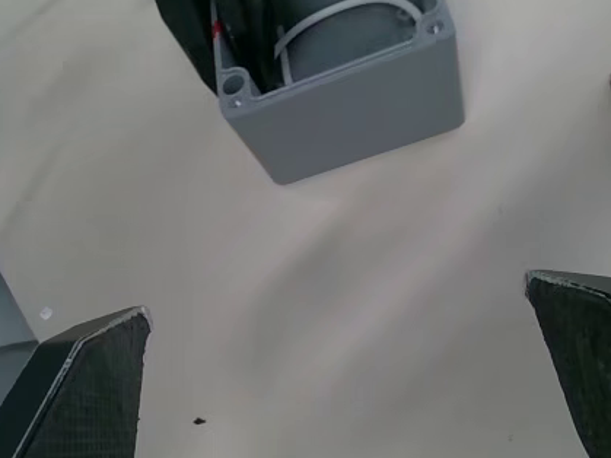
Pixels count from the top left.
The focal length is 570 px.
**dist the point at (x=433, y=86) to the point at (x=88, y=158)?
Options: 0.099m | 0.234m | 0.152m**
0.152m

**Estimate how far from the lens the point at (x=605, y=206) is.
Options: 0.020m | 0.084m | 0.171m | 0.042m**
0.171m

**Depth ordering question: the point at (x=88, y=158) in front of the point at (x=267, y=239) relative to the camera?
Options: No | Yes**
No

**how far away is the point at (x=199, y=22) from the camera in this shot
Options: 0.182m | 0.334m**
0.182m

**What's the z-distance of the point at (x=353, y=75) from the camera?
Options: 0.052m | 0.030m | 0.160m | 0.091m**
0.160m

